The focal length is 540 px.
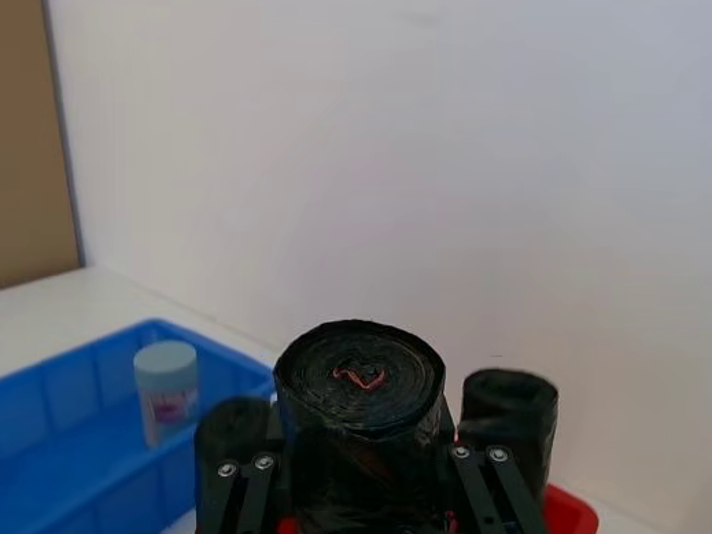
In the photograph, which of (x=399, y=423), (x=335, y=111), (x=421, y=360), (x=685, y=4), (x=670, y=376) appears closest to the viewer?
(x=399, y=423)

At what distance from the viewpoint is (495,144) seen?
15.70 inches

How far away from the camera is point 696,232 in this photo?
1.103 feet

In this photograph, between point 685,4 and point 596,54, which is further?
point 596,54

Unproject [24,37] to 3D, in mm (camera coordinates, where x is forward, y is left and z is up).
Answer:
(699, 445, 307)

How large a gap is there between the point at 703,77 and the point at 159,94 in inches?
21.15

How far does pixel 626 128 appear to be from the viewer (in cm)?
34.4

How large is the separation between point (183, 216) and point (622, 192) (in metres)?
0.492

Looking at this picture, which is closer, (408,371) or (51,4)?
(408,371)

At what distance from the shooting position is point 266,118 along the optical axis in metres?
0.529

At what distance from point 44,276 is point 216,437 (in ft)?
2.364

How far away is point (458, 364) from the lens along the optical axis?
47.5cm

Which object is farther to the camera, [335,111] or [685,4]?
[335,111]

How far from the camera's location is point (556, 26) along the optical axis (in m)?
0.351

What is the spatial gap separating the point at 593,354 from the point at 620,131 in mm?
161

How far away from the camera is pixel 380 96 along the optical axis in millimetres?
446

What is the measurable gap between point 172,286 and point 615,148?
0.563 meters

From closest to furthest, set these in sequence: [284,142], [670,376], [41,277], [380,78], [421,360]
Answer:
1. [421,360]
2. [670,376]
3. [380,78]
4. [284,142]
5. [41,277]

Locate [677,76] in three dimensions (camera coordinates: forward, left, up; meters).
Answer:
(0.319, -0.192, 0.114)

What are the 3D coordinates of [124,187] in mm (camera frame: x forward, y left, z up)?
(723, 315, 108)

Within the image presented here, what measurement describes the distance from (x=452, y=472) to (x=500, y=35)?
1.074 ft

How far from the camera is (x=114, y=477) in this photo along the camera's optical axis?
1.098 feet

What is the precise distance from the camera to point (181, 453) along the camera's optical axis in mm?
374
